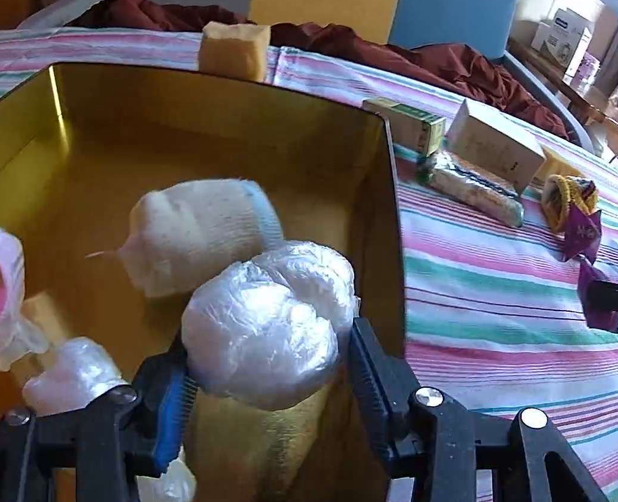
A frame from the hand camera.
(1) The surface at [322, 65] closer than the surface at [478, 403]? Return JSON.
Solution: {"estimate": false}
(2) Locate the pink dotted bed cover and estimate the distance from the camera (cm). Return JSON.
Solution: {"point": null, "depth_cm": null}
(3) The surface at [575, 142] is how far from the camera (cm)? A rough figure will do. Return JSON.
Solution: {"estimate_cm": 64}
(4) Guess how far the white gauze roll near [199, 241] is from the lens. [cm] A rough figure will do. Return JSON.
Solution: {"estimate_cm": 16}
